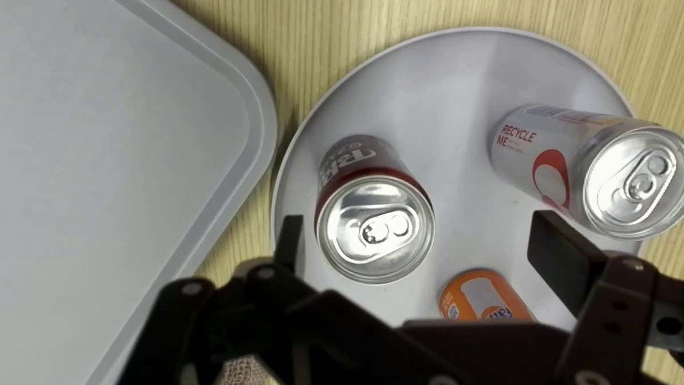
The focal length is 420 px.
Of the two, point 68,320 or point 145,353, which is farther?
point 68,320

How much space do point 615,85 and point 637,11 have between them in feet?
0.169

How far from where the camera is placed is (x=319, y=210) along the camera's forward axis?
19.2 cm

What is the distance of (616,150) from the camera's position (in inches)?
7.39

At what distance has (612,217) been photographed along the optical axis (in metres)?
0.197

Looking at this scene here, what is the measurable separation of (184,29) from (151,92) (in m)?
0.049

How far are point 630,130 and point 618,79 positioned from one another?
0.125 metres

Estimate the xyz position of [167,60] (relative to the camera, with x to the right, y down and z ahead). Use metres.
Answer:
(-0.110, -0.083, 0.262)

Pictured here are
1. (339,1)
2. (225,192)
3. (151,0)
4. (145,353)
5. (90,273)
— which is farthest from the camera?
(90,273)

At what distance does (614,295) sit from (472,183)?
20.8 cm

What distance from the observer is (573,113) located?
229 mm

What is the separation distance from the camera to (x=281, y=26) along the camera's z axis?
26.1 centimetres

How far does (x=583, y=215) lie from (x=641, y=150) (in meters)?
0.037

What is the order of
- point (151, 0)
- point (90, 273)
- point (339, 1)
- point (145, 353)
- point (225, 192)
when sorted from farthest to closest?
1. point (90, 273)
2. point (225, 192)
3. point (339, 1)
4. point (151, 0)
5. point (145, 353)

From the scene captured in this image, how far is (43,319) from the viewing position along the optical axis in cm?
31.3

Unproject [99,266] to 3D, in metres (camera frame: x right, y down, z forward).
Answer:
(-0.175, 0.054, 0.302)

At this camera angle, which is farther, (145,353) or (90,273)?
(90,273)

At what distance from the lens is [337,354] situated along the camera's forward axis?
8.1 cm

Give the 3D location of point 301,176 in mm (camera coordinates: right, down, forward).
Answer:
(-27, -11, 284)

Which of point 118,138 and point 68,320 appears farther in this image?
point 68,320

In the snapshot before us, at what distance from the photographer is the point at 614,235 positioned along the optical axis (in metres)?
0.200

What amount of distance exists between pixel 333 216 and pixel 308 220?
0.109 meters

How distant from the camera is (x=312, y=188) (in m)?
0.289
